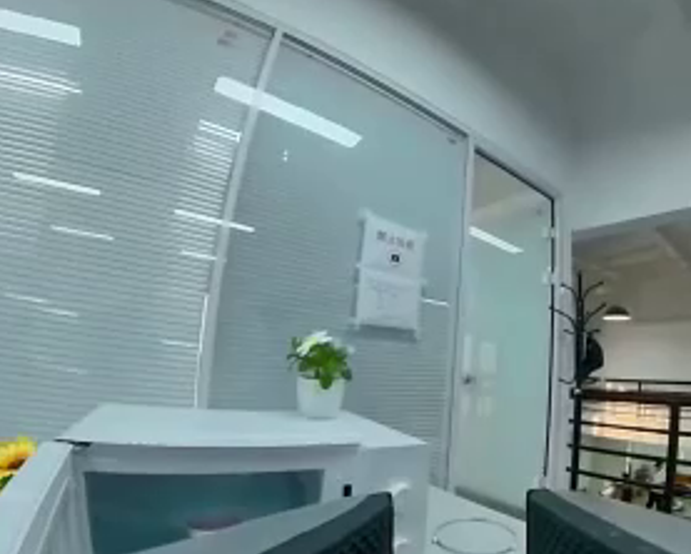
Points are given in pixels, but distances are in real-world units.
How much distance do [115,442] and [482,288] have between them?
1971 millimetres

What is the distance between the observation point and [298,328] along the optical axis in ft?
4.86

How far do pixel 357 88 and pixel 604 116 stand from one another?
7.172ft

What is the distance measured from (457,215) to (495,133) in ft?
2.45

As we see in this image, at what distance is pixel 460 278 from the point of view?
1.92 meters

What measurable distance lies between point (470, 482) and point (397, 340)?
986mm

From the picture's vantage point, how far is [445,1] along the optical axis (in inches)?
84.65

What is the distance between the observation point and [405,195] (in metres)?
1.81

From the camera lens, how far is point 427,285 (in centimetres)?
181.0

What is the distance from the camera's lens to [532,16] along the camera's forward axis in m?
2.37

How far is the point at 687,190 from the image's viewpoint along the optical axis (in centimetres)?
176.6

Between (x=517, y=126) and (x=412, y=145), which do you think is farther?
(x=517, y=126)

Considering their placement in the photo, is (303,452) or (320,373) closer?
(303,452)

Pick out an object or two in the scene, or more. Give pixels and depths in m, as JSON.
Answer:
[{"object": "microwave", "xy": [220, 465], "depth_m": 0.432}]

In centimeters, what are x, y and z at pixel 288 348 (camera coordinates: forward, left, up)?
(144.8, 22.2, -26.5)

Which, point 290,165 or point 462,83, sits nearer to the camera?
point 290,165

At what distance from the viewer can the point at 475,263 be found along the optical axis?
2.05 metres

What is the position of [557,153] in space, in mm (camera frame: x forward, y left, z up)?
(2612, -1623, 1028)
